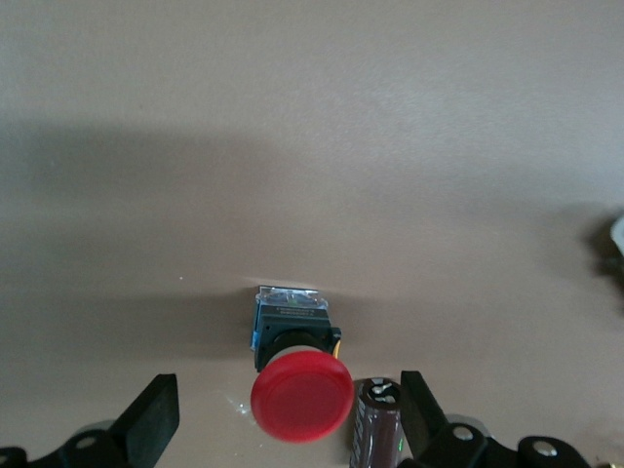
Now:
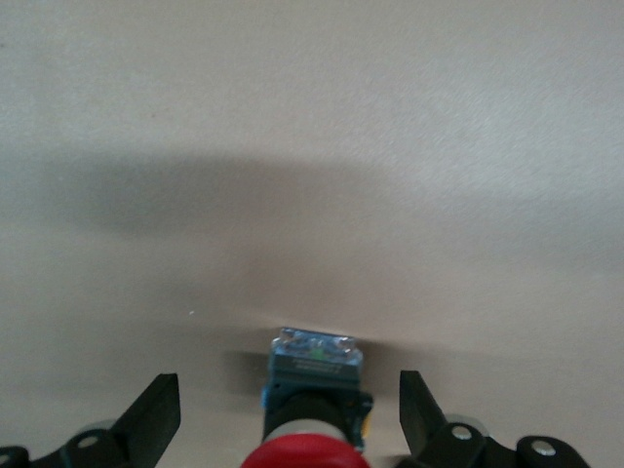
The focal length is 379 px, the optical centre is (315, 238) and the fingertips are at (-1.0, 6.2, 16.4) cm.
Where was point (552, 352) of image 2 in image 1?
[465, 293]
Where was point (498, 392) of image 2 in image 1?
[427, 326]
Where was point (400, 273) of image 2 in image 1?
[353, 237]
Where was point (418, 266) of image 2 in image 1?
[368, 231]
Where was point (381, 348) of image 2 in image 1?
[341, 297]
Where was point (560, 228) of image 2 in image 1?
[471, 198]
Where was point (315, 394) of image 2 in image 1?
[299, 330]
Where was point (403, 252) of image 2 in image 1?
[355, 219]
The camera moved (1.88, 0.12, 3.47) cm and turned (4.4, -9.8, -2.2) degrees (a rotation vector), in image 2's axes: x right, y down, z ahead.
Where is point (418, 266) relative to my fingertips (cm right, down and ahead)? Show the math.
In image 1: (368, 231)
Lens distortion: small
With the camera's turn undone = (368, 231) rotated by (-4.4, 9.8, 2.2) degrees = (436, 264)
Parallax in x = 436 - 418 = 18 px
Pixels from centre = 436 - 315 = 121 px
Depth = (focal length * move right - pixels from centre * move ahead) / parallax = (379 * 1.88 - 121 * 3.47) / 18 = (712.52 - 419.87) / 18 = 292.65 / 18 = 16.3 cm
Right of the camera = (x - centre x) * depth / focal length = (418 - 315) * 16.3 / 379 = 4.4 cm
Down from the camera = (y - centre y) * depth / focal length = (266 - 238) * 16.3 / 379 = 1.2 cm
Offset = (right, down, depth) - fingertips = (4.4, 1.2, 16.3) - (-1.0, 6.2, 16.4) = (5.4, -5.0, -0.1) cm
Would the fingertips close on that exact spot? no
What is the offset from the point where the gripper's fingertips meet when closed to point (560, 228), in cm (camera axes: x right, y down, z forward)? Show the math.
In image 1: (471, 198)
Lens distortion: small
With the camera's turn undone = (471, 198) rotated by (-4.4, 9.8, 2.2) degrees = (553, 233)
Parallax in x = 553 - 560 = -7 px, too small to triangulate
Depth ≈ 15.7 cm
Right of the camera ≈ 10.3 cm
Down from the camera ≈ -0.4 cm
Offset = (right, down, depth) - fingertips = (10.3, -0.4, 15.7) - (-1.0, 6.2, 16.4) = (11.3, -6.6, -0.7) cm
Would the fingertips close on that exact spot? no
